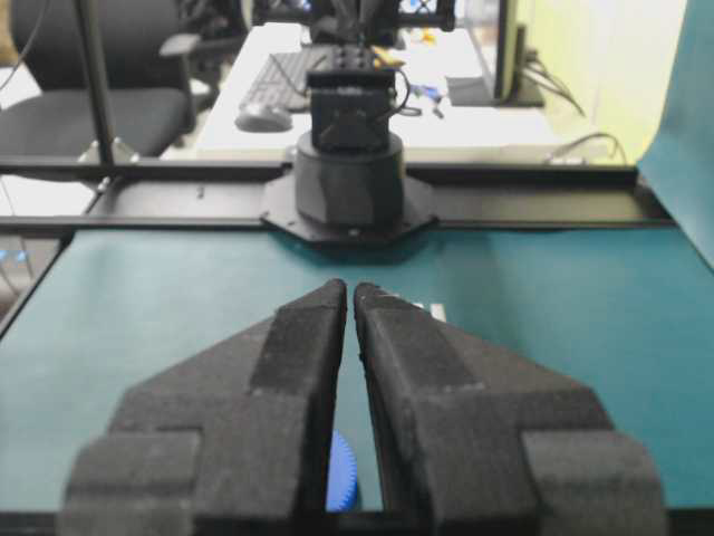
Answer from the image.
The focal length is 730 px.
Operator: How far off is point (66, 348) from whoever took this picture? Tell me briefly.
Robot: From where the picture was taken, point (66, 348) is about 24.7 in away.
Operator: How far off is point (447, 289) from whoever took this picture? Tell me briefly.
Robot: From where the picture was taken, point (447, 289) is about 28.2 in away.
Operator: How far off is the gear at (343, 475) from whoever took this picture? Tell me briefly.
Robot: From where the picture was taken, the gear at (343, 475) is about 19.4 in away.
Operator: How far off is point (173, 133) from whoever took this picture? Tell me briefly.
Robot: From where the picture was taken, point (173, 133) is about 77.3 in away.
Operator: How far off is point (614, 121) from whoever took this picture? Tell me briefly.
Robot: From where the picture was taken, point (614, 121) is about 44.5 in away.
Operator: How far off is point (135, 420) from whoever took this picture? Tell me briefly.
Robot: From where the picture was taken, point (135, 420) is about 3.4 in away.
